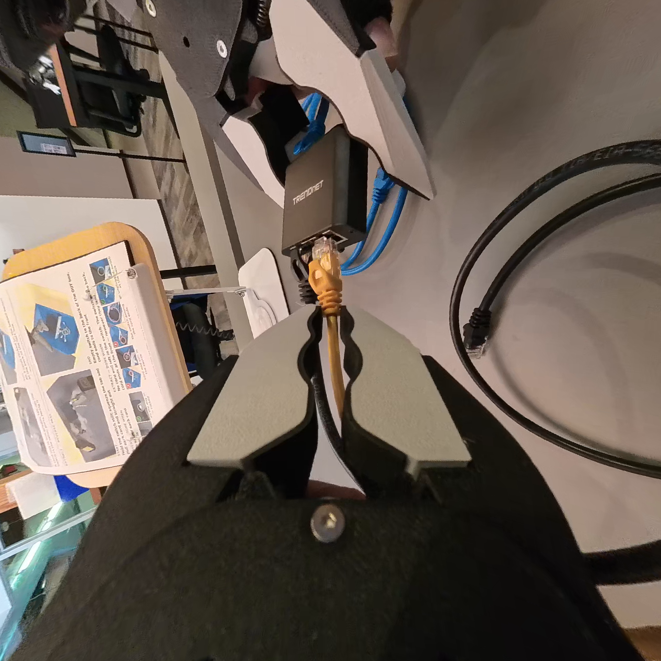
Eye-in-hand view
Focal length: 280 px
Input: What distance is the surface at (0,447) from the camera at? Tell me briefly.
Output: It's about 274.7 centimeters away.
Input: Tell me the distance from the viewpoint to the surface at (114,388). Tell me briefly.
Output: About 37.4 centimeters from the camera.
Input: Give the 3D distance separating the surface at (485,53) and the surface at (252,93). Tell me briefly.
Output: That's roughly 13.3 centimeters.
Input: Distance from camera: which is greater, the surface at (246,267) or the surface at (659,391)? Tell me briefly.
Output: The surface at (246,267) is further.
